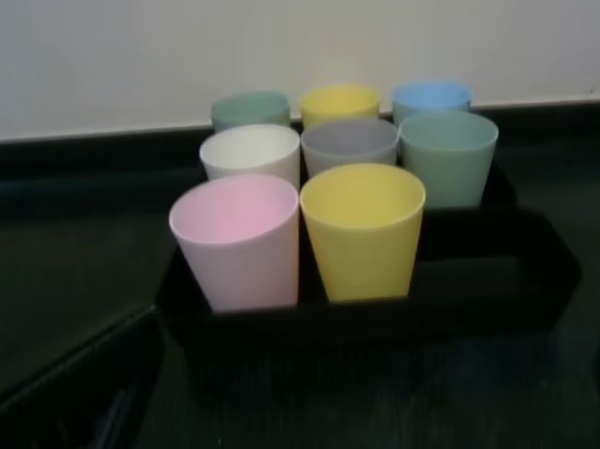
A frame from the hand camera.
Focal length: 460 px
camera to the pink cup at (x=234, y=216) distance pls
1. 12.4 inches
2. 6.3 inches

1. 12.4 inches

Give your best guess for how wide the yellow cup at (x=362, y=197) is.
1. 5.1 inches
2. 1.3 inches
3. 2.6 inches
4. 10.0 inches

3. 2.6 inches

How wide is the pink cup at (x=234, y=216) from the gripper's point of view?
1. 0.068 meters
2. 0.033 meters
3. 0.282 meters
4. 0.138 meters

1. 0.068 meters

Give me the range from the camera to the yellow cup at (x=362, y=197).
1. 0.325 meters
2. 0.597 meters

1. 0.325 meters

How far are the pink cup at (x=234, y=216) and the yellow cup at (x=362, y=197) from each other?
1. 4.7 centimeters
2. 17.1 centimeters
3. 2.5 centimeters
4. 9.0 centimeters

4. 9.0 centimeters

